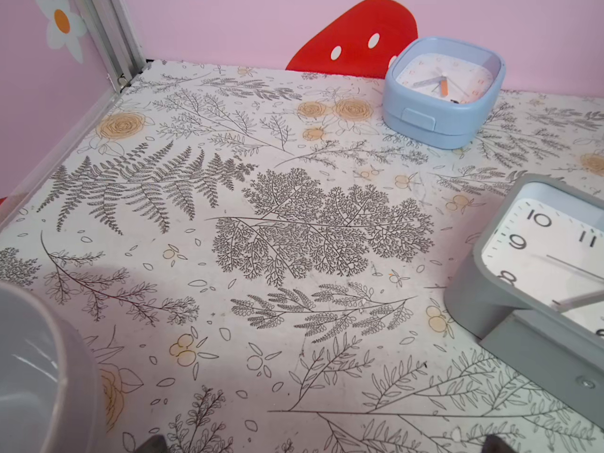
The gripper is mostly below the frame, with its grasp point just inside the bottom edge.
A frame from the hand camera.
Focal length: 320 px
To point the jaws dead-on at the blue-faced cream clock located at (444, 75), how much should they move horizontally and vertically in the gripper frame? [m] 0.101 meters to the right; 0.102 meters up.
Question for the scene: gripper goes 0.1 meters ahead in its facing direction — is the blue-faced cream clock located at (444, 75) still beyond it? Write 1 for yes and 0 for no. 1
